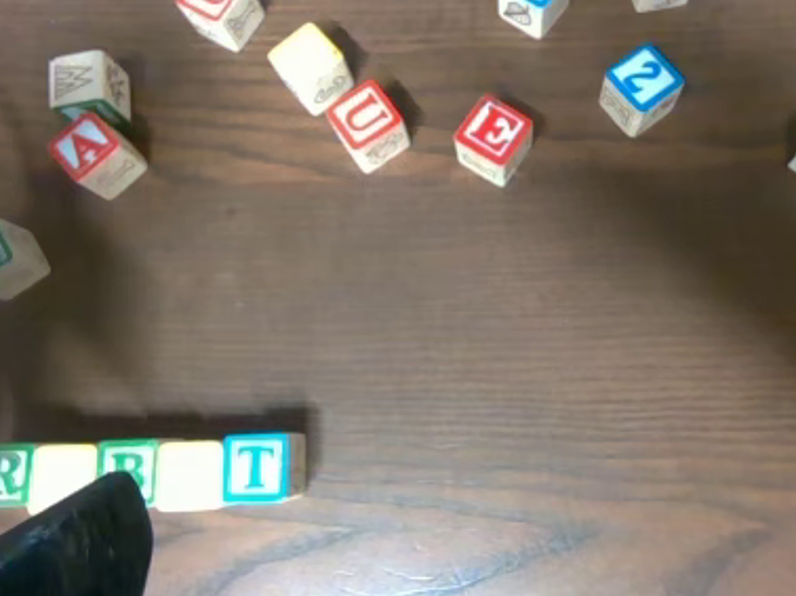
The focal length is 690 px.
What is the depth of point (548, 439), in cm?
33.5
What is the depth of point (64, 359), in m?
0.356
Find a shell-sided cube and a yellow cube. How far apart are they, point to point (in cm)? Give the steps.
Shell-sided cube: at (93, 150), depth: about 35.1 cm
Yellow cube: at (66, 462), depth: about 31.3 cm
Offset across the image: about 15.1 cm
Depth offset = 35.1 - 31.3 = 3.8 cm
Total distance = sqrt(offset across the image^2 + depth offset^2) = sqrt(15.1^2 + 3.8^2) = 15.6 cm
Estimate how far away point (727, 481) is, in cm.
32.7
